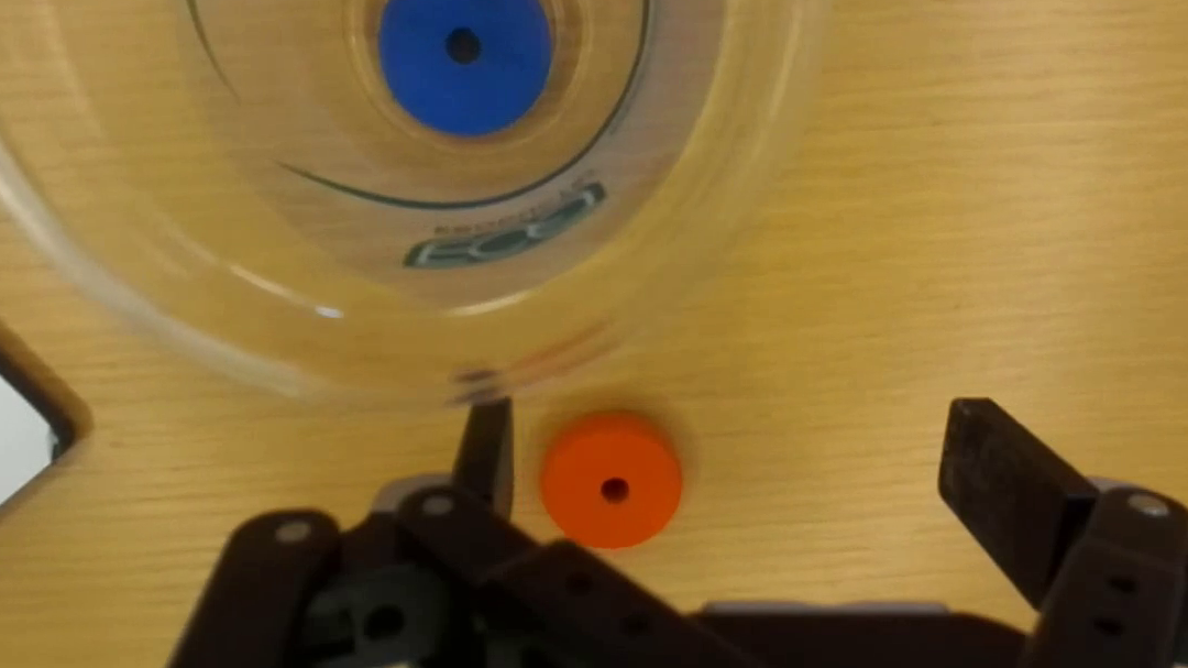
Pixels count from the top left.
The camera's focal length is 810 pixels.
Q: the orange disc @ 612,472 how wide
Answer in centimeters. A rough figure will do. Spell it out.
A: four centimetres
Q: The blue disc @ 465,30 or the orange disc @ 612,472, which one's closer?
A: the blue disc
